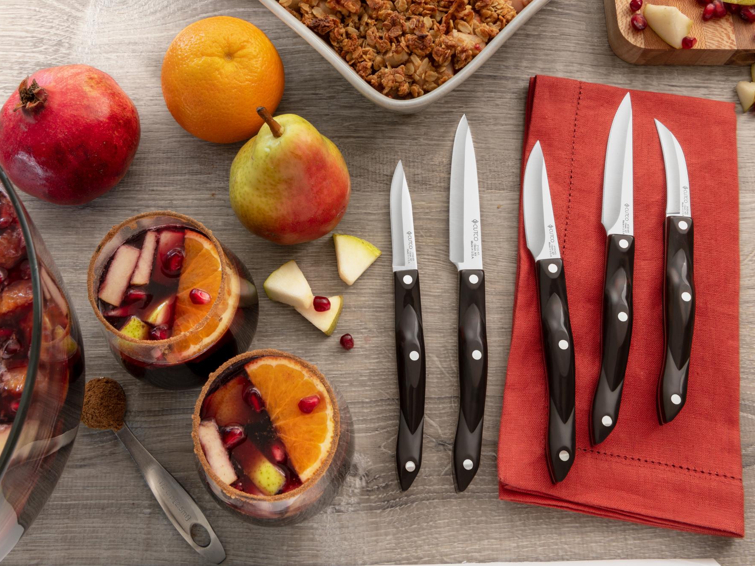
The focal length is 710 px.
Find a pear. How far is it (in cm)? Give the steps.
Position in the image: (289, 182)
Edges: (264, 109), (303, 241)
Size in the image = √((303 - 264)² + (241 - 109)²) = 138 px
True size ≈ 7.5 cm
Depth = focal length · true size / size in the image = 710 · 7.5 / 138 = 38.6 cm
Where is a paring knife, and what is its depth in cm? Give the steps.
Position in the image: (468, 304)
Edges: (463, 116), (468, 482)
Size in the image = √((468 - 463)² + (482 - 116)²) = 366 px
True size ≈ 21.7 cm
Depth = focal length · true size / size in the image = 710 · 21.7 / 366 = 42.1 cm
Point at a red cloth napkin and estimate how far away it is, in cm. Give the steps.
Position in the image: (709, 415)
Edges: (624, 89), (637, 521)
Size in the image = √((637 - 624)² + (521 - 89)²) = 432 px
True size ≈ 25.7 cm
Depth = focal length · true size / size in the image = 710 · 25.7 / 432 = 42.2 cm
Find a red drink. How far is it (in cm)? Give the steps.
Position in the image: (170, 299)
Edges: (119, 224), (218, 365)
Size in the image = √((218 - 119)² + (365 - 224)²) = 172 px
True size ≈ 8.8 cm
Depth = focal length · true size / size in the image = 710 · 8.8 / 172 = 36.3 cm
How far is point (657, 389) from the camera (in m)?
0.410
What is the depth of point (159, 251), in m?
0.367
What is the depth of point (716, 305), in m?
0.425
